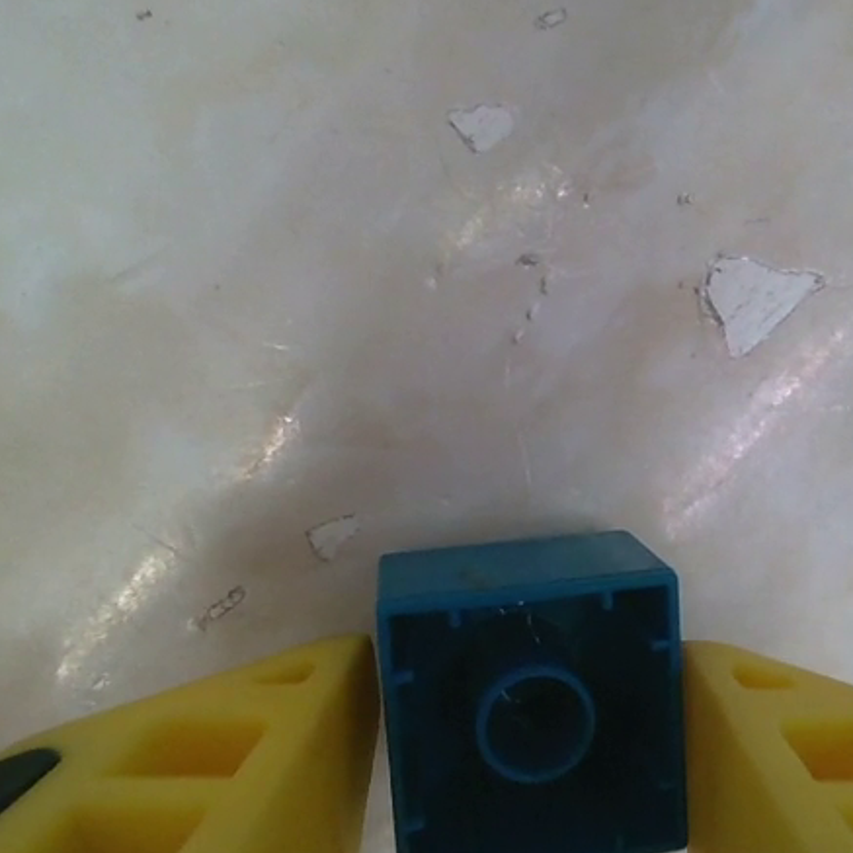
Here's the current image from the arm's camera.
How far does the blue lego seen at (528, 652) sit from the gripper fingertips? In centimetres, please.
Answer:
about 1.4 centimeters
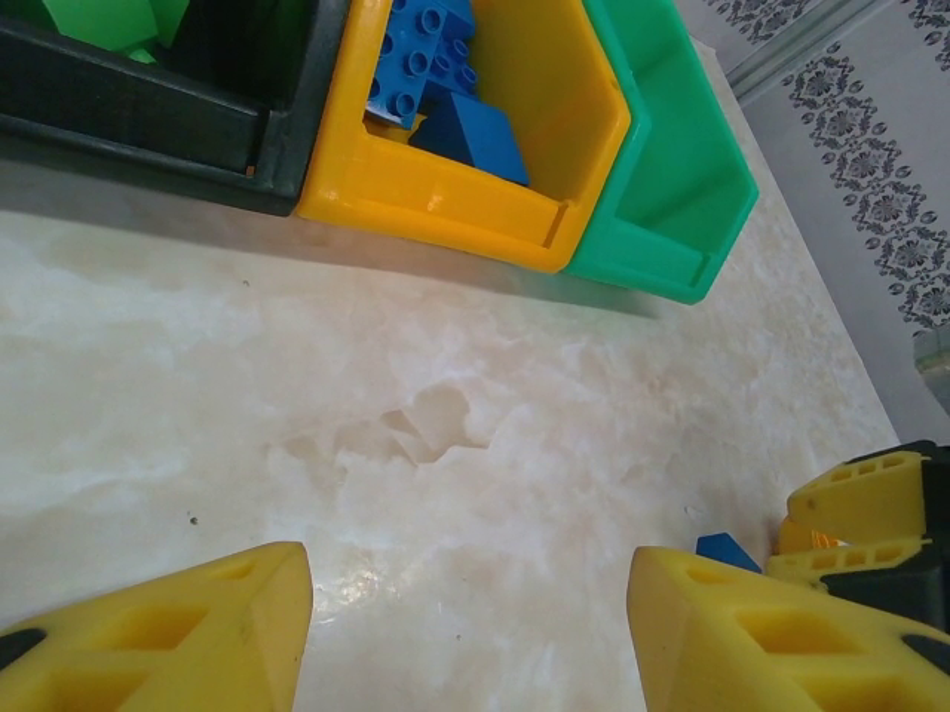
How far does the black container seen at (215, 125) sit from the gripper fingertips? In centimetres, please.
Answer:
about 12.7 centimeters
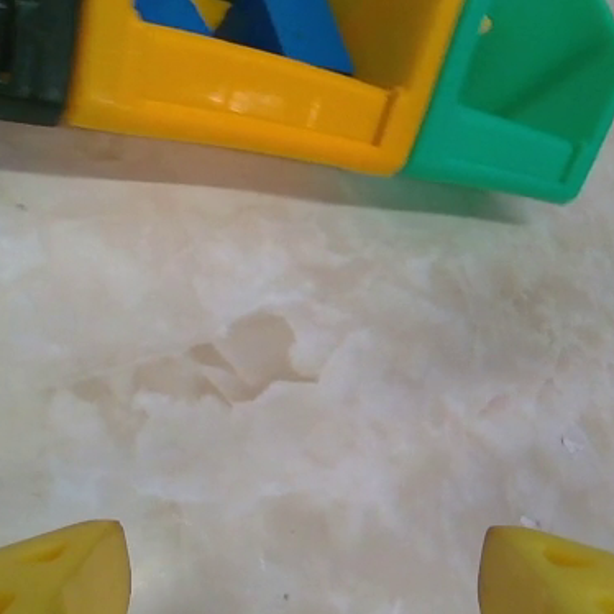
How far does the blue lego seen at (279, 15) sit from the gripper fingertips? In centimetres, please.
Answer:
about 18.9 centimeters
